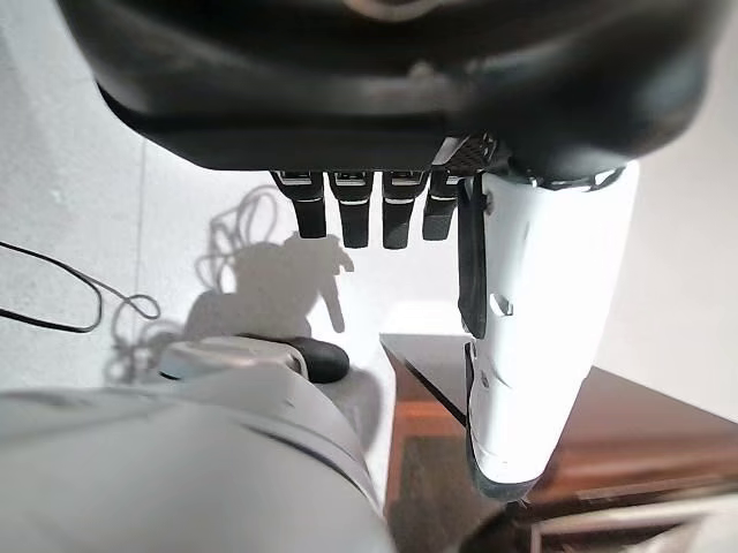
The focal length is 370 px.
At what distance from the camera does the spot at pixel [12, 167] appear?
50.3 centimeters
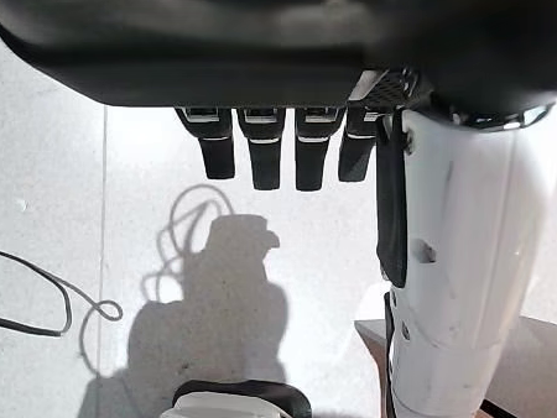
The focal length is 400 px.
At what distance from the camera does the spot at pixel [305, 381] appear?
55.2 centimeters
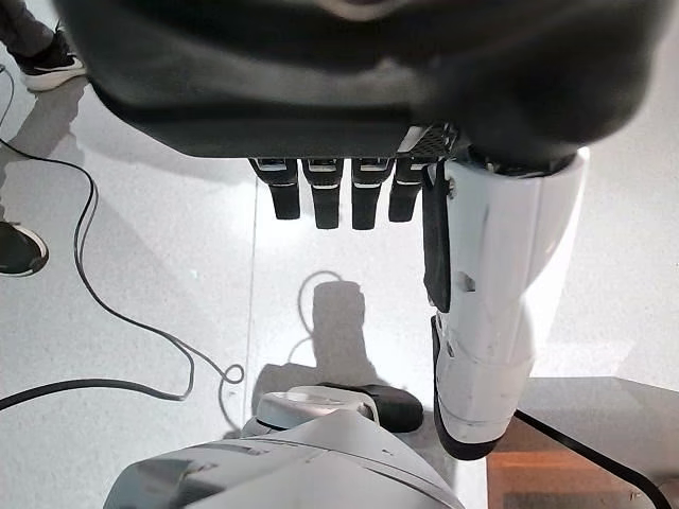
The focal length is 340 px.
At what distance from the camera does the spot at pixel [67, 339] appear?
58.1 centimeters
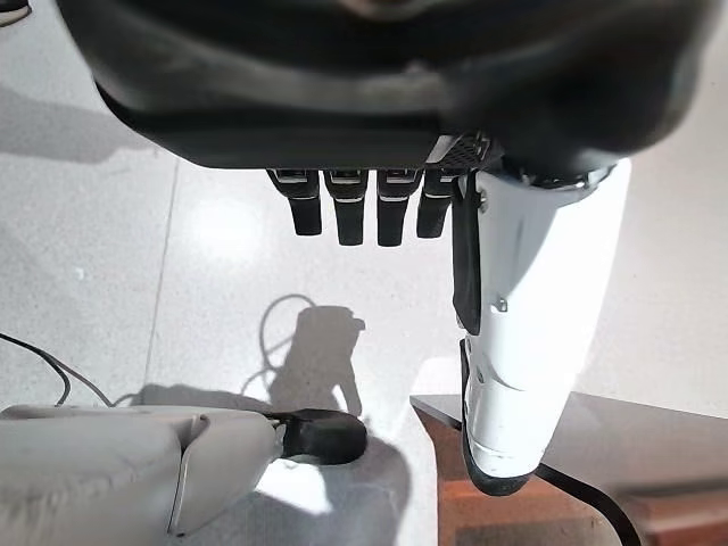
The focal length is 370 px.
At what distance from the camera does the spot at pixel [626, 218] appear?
73.1 centimeters
